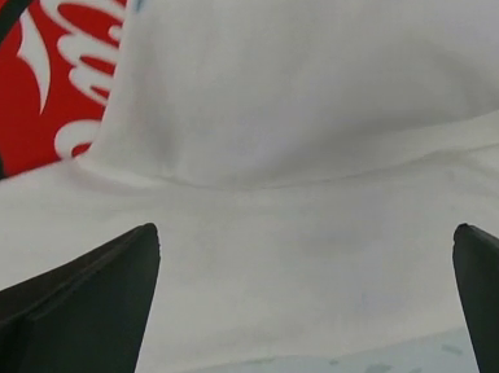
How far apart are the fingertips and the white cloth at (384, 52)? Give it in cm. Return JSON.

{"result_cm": 9.4}

